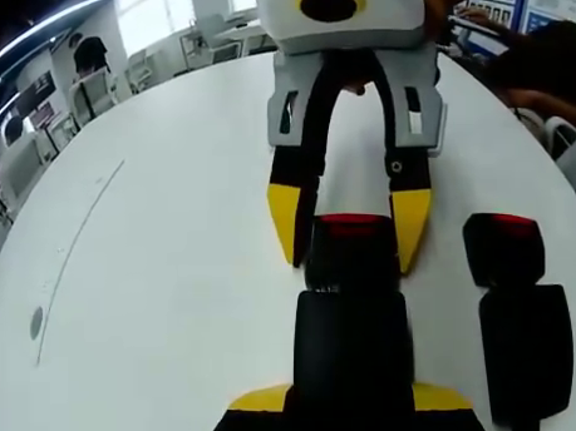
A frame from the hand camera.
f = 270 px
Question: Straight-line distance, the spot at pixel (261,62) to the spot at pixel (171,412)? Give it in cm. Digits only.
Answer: 60.7

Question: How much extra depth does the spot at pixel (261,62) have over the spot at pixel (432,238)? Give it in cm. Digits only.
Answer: 36.4

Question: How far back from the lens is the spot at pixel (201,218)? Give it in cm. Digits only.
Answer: 21.2

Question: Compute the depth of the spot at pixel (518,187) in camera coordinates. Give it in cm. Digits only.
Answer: 17.1

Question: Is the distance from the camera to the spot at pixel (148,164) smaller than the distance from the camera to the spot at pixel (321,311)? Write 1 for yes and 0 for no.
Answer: 0

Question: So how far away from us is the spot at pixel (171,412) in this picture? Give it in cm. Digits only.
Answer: 11.5

